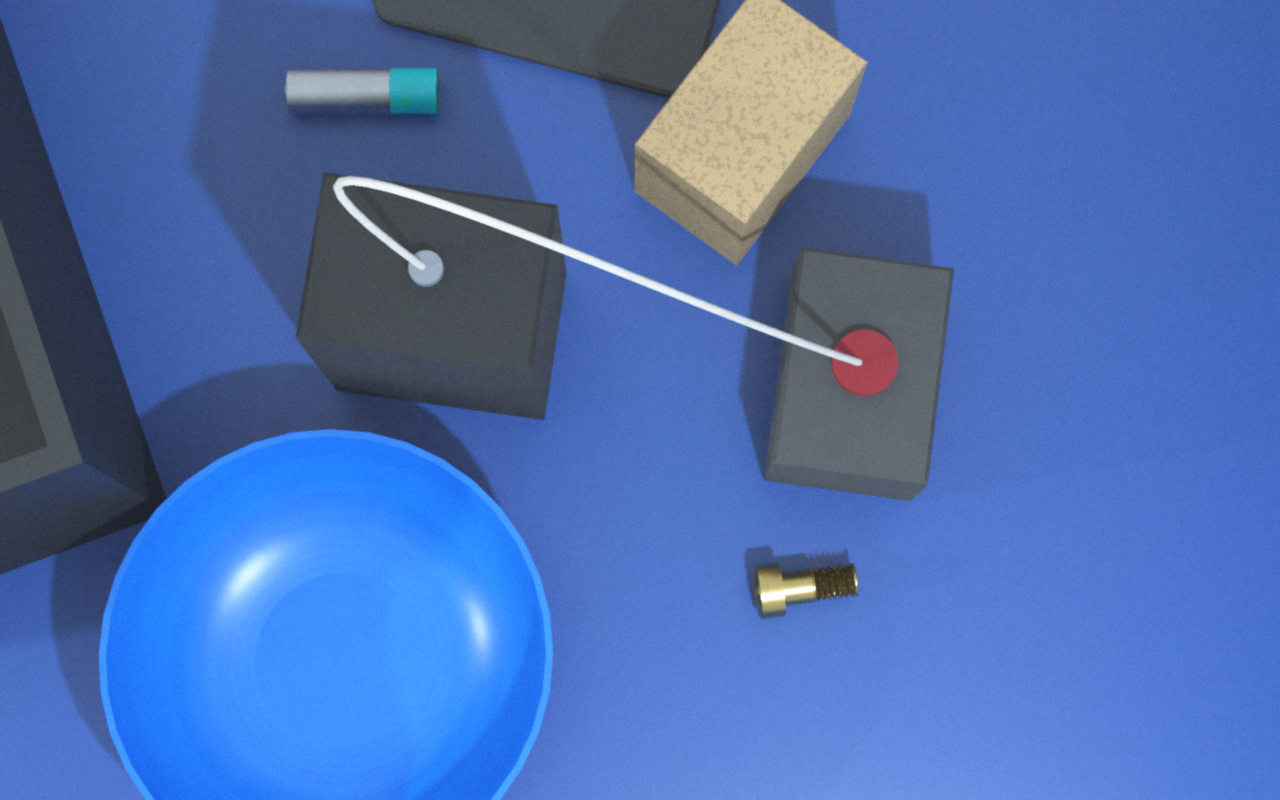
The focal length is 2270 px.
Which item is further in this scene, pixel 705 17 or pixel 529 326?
pixel 705 17

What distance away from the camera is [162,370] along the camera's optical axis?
1057 mm

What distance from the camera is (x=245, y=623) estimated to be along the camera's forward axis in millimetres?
1033

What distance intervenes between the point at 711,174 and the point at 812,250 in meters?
0.057

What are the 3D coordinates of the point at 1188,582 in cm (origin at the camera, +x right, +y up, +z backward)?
(25.2, -8.4, -104.3)

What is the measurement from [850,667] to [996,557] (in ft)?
0.277

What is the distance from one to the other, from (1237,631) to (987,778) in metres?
0.134

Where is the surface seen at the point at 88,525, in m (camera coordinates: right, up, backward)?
(-0.244, -0.056, -1.006)

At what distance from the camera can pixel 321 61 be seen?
1.082 m

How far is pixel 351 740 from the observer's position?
1026 mm

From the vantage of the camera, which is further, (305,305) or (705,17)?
(705,17)

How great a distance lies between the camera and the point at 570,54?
107.4 centimetres

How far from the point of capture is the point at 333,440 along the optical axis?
0.999 meters

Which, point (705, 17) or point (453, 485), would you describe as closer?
point (453, 485)

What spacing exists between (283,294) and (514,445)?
0.130 m

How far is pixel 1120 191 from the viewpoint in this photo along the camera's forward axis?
42.22 inches

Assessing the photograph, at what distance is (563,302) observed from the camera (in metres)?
1.063

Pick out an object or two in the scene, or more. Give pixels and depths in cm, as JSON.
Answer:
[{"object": "bowl", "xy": [326, 631], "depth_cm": 103.4}, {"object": "bolt", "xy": [799, 586], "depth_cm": 102.2}]
